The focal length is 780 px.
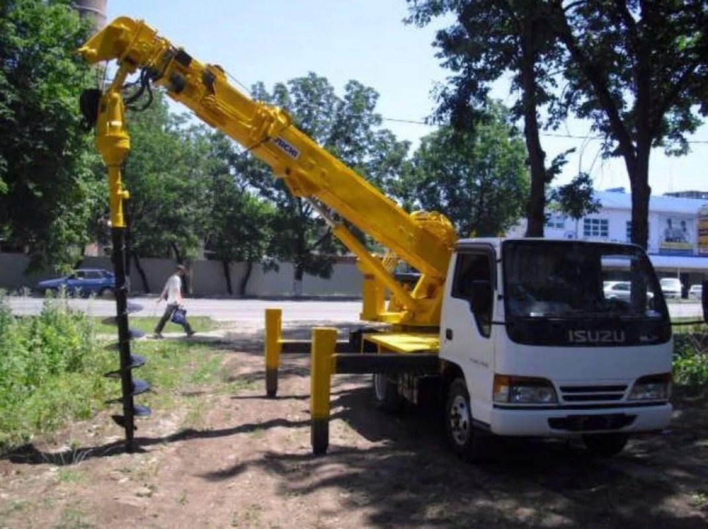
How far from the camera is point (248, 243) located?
155 feet

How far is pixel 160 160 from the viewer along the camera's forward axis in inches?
1710

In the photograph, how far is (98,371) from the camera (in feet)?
36.1

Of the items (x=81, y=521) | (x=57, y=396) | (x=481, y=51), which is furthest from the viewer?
(x=481, y=51)

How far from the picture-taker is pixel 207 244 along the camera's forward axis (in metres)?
50.1

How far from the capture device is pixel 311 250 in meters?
47.6

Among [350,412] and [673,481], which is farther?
[350,412]

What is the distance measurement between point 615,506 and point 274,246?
4120 cm

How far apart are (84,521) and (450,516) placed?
109 inches

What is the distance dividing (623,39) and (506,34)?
2351 mm

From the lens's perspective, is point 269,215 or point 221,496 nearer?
point 221,496

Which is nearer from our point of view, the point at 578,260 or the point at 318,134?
the point at 578,260

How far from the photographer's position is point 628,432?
7102mm

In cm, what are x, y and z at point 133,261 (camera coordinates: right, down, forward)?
(-1362, -18, 4784)

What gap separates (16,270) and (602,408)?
45.0 meters

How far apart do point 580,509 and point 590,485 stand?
0.73 m

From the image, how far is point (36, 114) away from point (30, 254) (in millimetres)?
5107

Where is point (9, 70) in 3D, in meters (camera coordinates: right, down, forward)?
(-7.89, -4.45, 17.78)

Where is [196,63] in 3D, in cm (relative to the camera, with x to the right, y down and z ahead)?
(-194, -247, 952)

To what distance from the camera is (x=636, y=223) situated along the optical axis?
48.6 ft

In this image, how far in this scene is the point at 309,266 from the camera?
47.6 metres

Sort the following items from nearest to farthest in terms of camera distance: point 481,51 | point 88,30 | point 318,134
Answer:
point 481,51 → point 88,30 → point 318,134

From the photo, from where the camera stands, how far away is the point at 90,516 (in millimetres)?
5715
